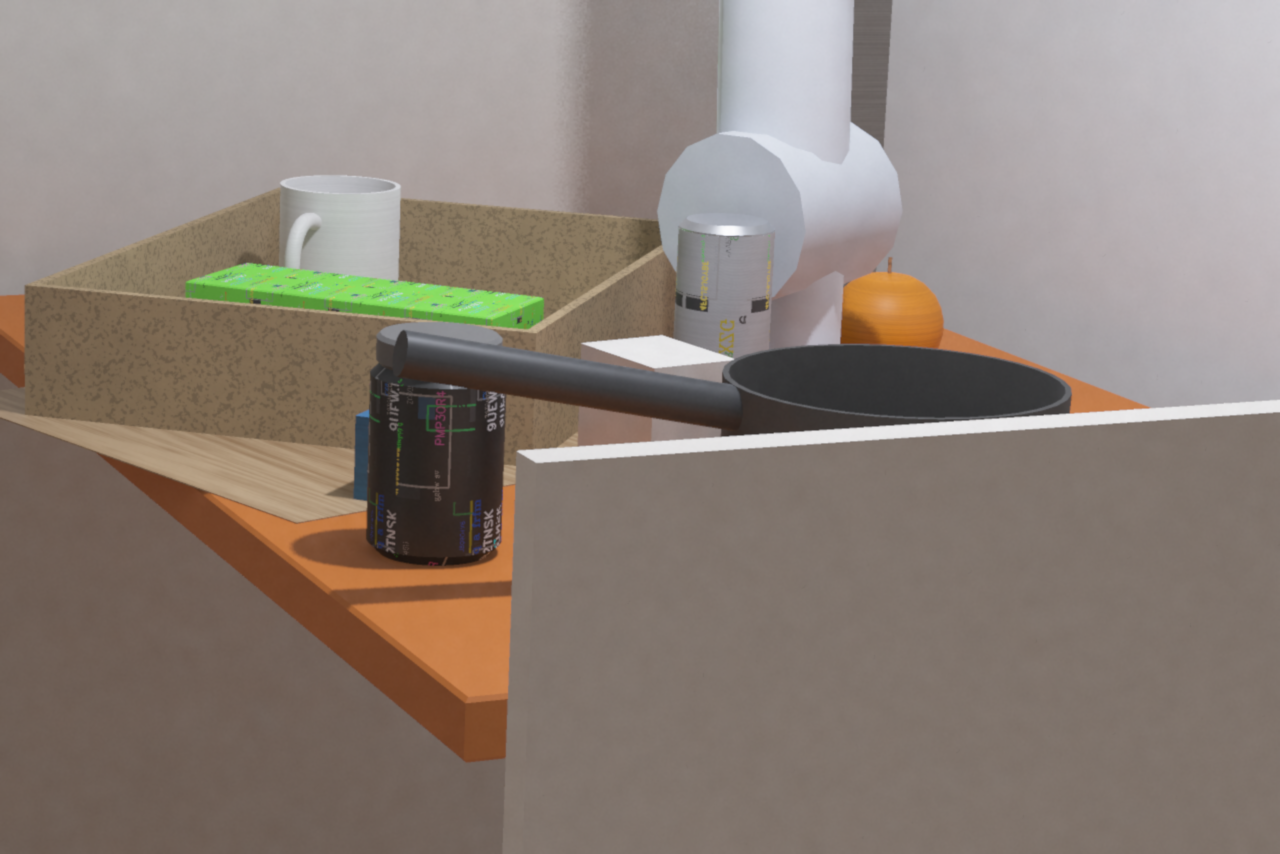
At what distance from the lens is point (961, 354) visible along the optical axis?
1618 mm

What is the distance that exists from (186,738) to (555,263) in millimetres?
481

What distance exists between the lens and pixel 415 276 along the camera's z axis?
2.149 m

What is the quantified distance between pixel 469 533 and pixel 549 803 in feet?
0.948

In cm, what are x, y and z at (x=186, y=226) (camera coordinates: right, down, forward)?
(-28.5, -12.6, 200.0)

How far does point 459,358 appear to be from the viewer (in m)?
1.461

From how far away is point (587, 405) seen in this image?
149.2 centimetres

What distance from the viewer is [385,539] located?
5.041 ft

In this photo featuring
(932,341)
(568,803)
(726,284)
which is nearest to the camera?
(568,803)

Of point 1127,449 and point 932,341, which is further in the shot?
point 932,341

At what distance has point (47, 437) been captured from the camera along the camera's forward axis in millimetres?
2231

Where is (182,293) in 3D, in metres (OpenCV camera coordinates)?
(-0.288, -0.084, 2.000)

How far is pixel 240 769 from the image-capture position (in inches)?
92.57

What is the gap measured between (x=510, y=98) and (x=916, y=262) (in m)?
0.332

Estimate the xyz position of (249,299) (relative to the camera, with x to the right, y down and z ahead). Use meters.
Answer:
(-0.226, -0.074, 1.839)

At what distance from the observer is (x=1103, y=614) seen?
1.361m

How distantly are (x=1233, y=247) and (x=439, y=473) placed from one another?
70.9 centimetres

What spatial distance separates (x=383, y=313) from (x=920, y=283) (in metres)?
0.372

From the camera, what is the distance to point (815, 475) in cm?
128.4

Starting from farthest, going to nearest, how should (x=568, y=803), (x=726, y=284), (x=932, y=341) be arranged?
(x=932, y=341) → (x=726, y=284) → (x=568, y=803)

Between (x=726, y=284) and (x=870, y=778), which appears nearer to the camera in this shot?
(x=870, y=778)

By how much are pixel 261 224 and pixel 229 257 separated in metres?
0.059
